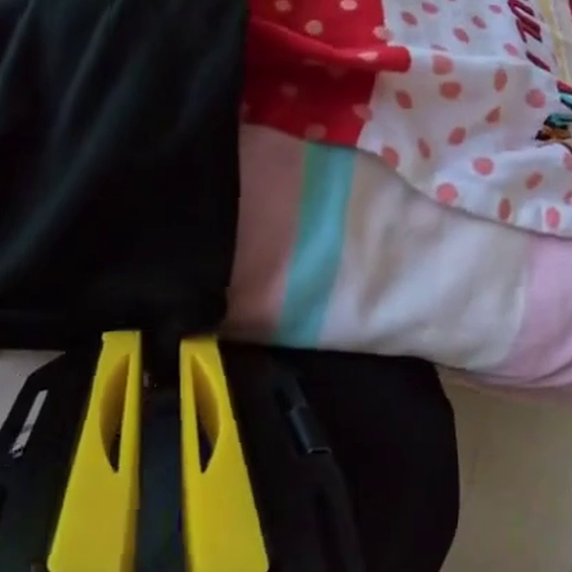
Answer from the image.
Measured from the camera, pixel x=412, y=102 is 14.0cm away.
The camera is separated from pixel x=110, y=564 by 4.7cm.
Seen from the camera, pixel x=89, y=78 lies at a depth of 11.0cm.
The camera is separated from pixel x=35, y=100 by 11.3cm.
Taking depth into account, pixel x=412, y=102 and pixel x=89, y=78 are 11.4cm apart.
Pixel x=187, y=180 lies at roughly 12.2cm from the camera.
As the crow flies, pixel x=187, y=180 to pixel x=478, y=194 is 10.7cm.
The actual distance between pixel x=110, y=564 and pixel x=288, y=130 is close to 13.6cm.
